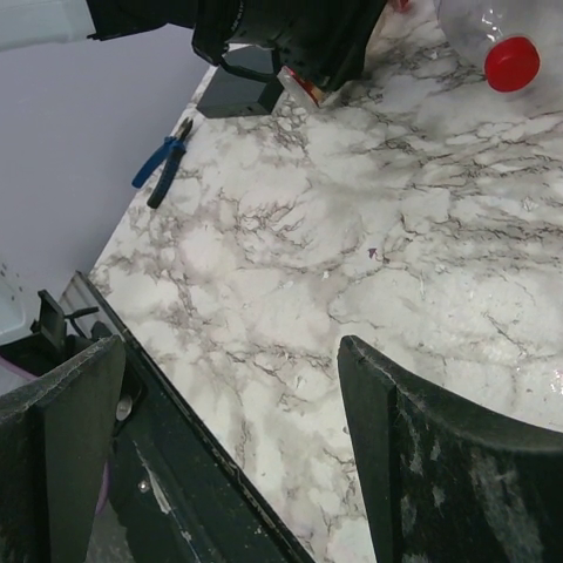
lateral delta fingertips to the bottle at (482, 28)
(Unit: inches) Reply in plain English. Answer: Around 6.9 inches to the right.
Along the approach direction, how far must the gripper still advance to reach the bottle at (482, 28)? (Unit: inches) Reply in plain English. Answer: I'd say 10.6 inches.
